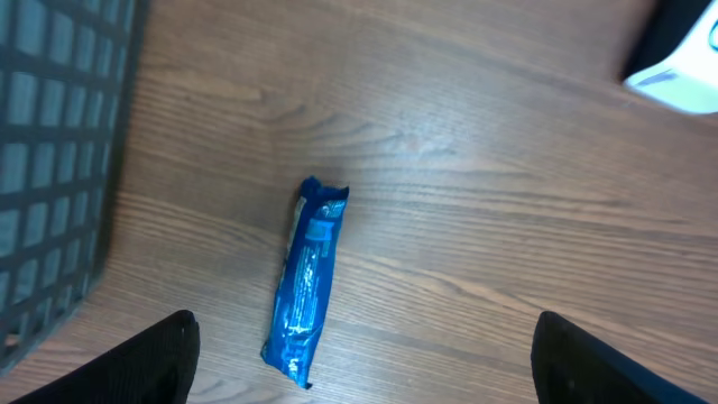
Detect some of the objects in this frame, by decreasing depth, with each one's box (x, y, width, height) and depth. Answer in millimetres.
1. blue wrapped candy bar: [261, 177, 88, 211]; 316 mm
2. gray plastic basket: [0, 0, 148, 375]; 213 mm

